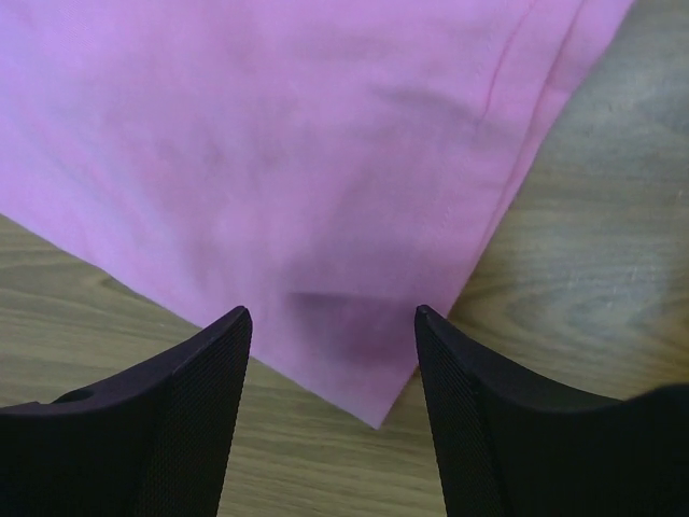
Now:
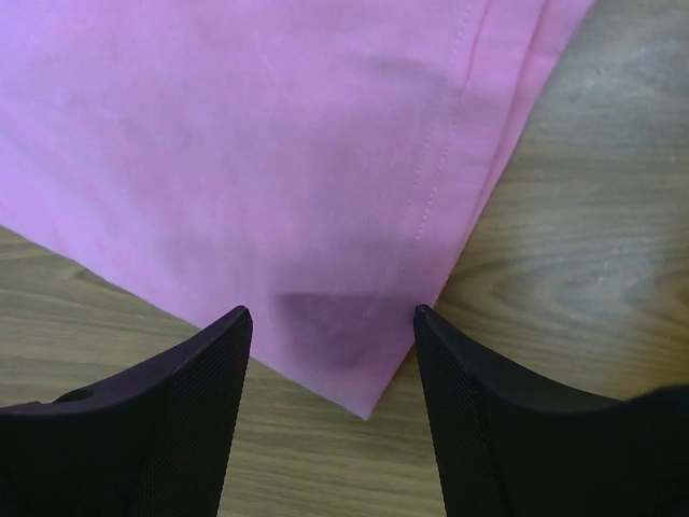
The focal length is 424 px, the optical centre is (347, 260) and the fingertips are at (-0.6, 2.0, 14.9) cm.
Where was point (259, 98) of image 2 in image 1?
[287, 121]
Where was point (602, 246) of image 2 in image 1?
[611, 272]
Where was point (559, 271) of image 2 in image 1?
[569, 296]
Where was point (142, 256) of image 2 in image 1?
[166, 266]
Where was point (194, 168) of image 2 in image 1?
[221, 184]
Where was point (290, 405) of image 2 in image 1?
[303, 415]
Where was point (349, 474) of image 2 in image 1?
[360, 484]
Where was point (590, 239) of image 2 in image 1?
[599, 266]
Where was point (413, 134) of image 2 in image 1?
[432, 157]
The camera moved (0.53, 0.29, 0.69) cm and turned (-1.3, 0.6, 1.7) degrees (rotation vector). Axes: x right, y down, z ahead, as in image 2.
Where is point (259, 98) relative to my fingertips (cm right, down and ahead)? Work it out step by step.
In image 1: (287, 121)
Lens distortion: small
Corrected for the turn = (287, 121) rotated by (1.3, -0.6, -1.7) degrees = (278, 112)
Disparity in x = 278 - 259 = 19 px
Pixels from centre = 278 - 347 = -69 px
Depth = (focal length * move right - pixels from centre * move ahead) / disparity = (424 * 0.53 - (-69) * 0.69) / 19 = (224.72 - (-47.61)) / 19 = 272.33 / 19 = 14.3 cm
Right of the camera = (x - centre x) * depth / focal length = (259 - 347) * 14.3 / 424 = -3.0 cm
Down from the camera = (y - centre y) * depth / focal length = (98 - 260) * 14.3 / 424 = -5.5 cm
From the fingertips = (right, down, depth) - fingertips = (-3.0, -5.5, 14.3) - (-0.6, 2.0, 14.9) = (-2.4, -7.5, -0.6) cm
Is that point where the fingertips would close? no
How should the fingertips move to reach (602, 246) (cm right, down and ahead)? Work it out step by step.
In image 1: (611, 272)
Lens distortion: small
Corrected for the turn = (611, 272) rotated by (1.3, -0.6, -1.7) degrees = (605, 255)
Disparity in y = 255 - 246 = 9 px, too small to triangulate
Depth by eye ~ 13.2 cm
Right of the camera = (x - centre x) * depth / focal length = (602 - 347) * 13.2 / 424 = 7.9 cm
Down from the camera = (y - centre y) * depth / focal length = (246 - 260) * 13.2 / 424 = -0.4 cm
From the fingertips = (right, down, depth) - fingertips = (7.9, -0.4, 13.2) - (-0.6, 2.0, 14.9) = (8.5, -2.4, -1.7) cm
Is that point where the fingertips would close? no
